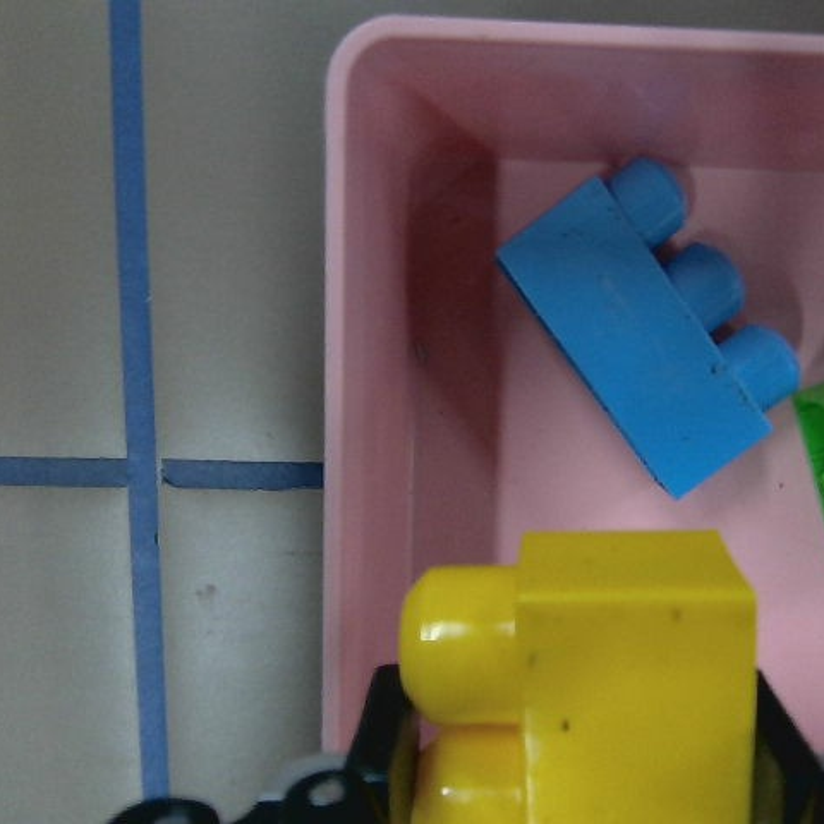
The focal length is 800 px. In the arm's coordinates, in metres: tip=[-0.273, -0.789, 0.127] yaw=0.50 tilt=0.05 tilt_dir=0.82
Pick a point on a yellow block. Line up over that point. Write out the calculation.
Yellow block: pixel (624, 670)
Going straight down, the gripper lands at: (577, 700)
Offset right in the image ≈ 0.003 m
Offset up in the image ≈ 0.021 m
Image right, in the arm's axes = (cos(yaw), sin(yaw)) = (cos(0.50), sin(0.50)) = (0.878, 0.479)
Image up, in the arm's axes = (-sin(yaw), cos(yaw)) = (-0.479, 0.878)
Move = offset right × image right + offset up × image up = 0.003 × (0.878, 0.479) + 0.021 × (-0.479, 0.878) = (-0.007, 0.020) m
Target = tip + move = (-0.273, -0.789) + (-0.007, 0.020) = (-0.280, -0.769) m
Distance to move = √((-0.007)² + 0.020²) = 0.021 m
Already lined up (within 0.02 m)? 0.021 ≥ 0.02, so no
